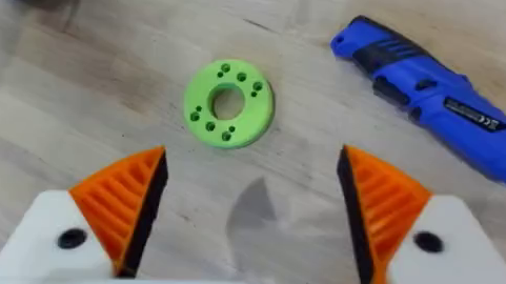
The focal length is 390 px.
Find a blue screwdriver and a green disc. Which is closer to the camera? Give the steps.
Blue screwdriver: pixel (440, 98), depth ~ 31.7 cm
Green disc: pixel (228, 103), depth ~ 39.4 cm
Comparison: 31.7 < 39.4
Answer: blue screwdriver
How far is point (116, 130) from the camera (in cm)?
41.7
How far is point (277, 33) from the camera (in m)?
0.40
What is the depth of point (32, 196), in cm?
42.4
